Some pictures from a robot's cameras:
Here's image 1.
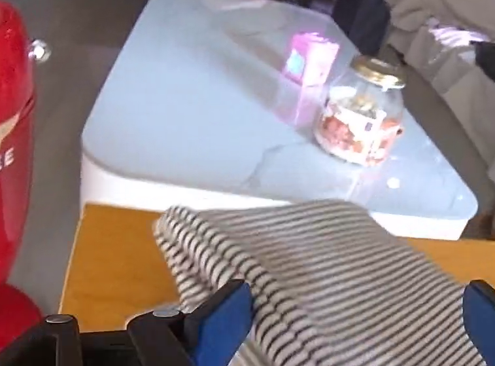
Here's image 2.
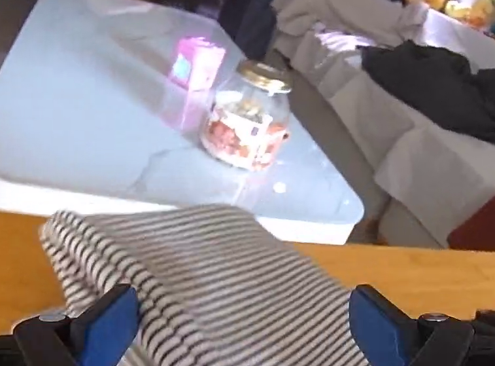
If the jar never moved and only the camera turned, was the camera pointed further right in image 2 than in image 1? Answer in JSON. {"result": "yes"}
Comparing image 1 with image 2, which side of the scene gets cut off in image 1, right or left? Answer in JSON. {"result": "right"}
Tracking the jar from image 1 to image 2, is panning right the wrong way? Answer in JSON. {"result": "yes"}
